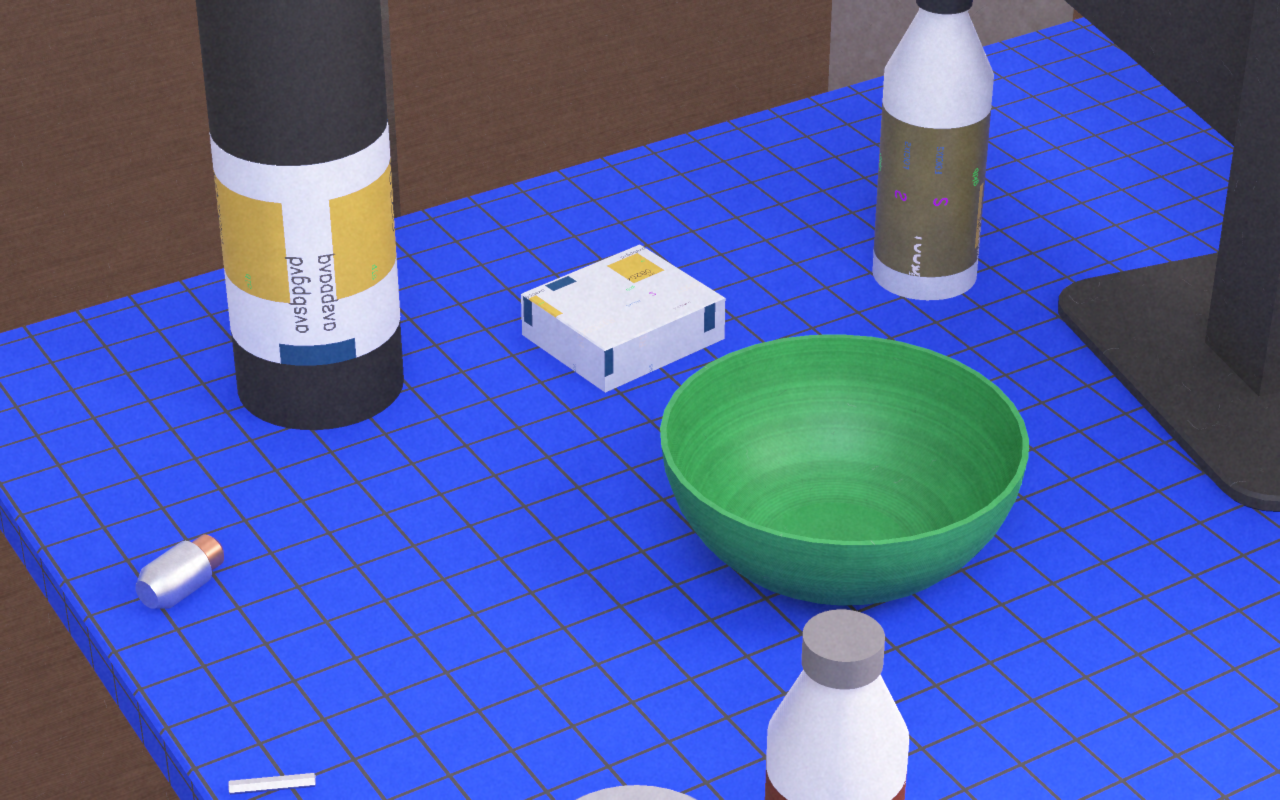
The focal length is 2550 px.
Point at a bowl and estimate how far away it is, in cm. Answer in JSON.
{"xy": [843, 465], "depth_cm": 126.7}
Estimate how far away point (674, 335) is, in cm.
135.7
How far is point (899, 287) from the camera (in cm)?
142.1
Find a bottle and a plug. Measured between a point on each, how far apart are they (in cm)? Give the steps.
Bottle: at (838, 719), depth ≈ 92.9 cm
Plug: at (179, 572), depth ≈ 118.4 cm
Offset across the image ≈ 28.9 cm
Depth offset = 118.4 - 92.9 = 25.5 cm
Total distance = sqrt(offset across the image^2 + depth offset^2) = sqrt(28.9^2 + 25.5^2) = 38.5 cm
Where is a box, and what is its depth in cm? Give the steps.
Location: (623, 317)
Edges: (545, 350), (703, 285)
Size in the image = sqrt((703 - 545)^2 + (350 - 285)^2) = 171 px
Real size ≈ 9.3 cm
Distance from the camera = focal length * real size / size in the image = 2550 * 9.3 / 171 = 138.7 cm
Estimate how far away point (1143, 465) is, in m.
1.288
